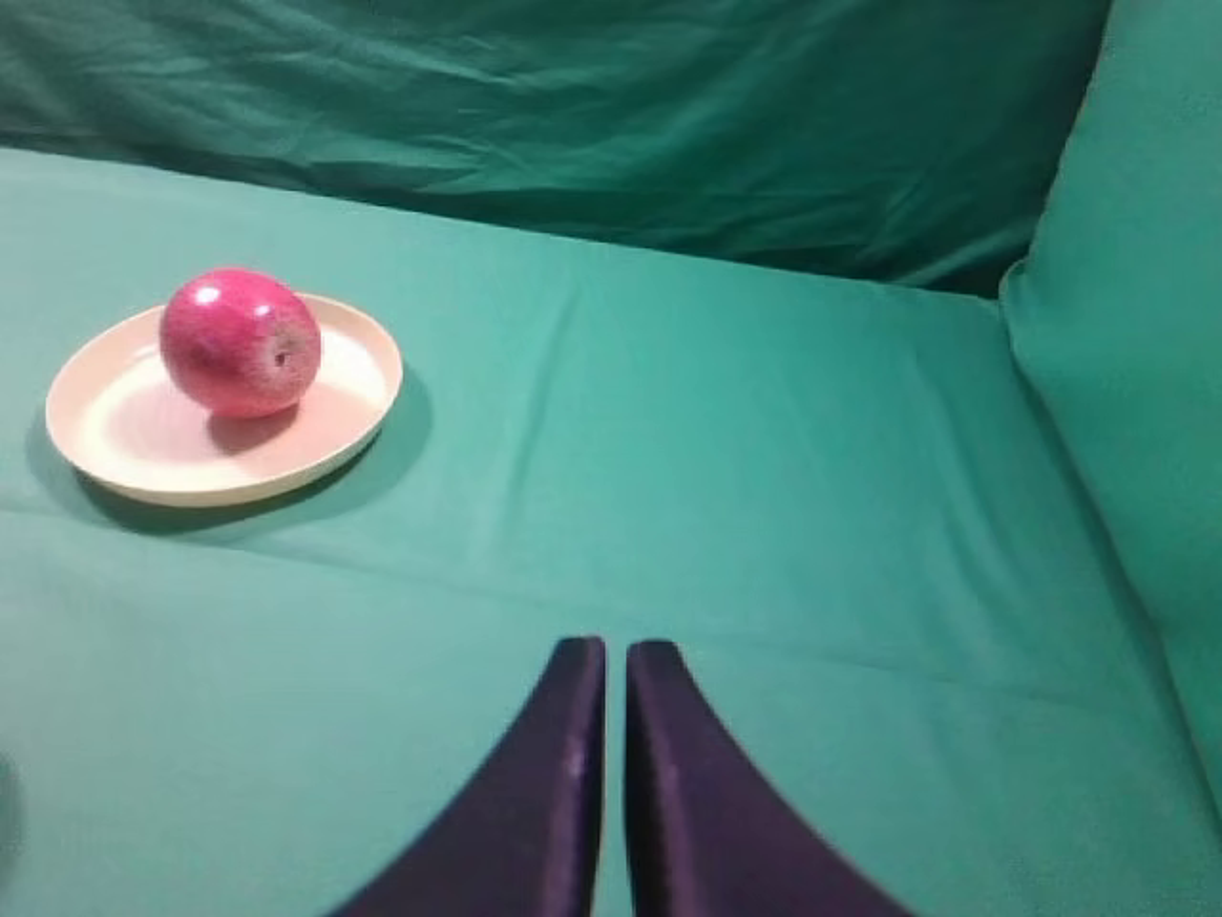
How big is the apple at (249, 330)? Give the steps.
Actual size ≈ 7.8 cm
Endpoints: (194, 400), (285, 285)
Size in pixels = √((285 − 194)² + (400 − 285)²) = 147 px
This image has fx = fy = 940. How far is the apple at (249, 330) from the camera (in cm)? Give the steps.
Depth = focal length × actual size / size in pixels = 940 × 7.8 / 147 = 49.9 cm
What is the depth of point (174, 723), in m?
0.40
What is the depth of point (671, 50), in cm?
67.4
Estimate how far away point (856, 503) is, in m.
0.53
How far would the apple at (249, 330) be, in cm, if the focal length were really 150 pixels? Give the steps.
Depth = focal length × actual size / size in pixels = 150 × 7.8 / 147 = 8.0 cm
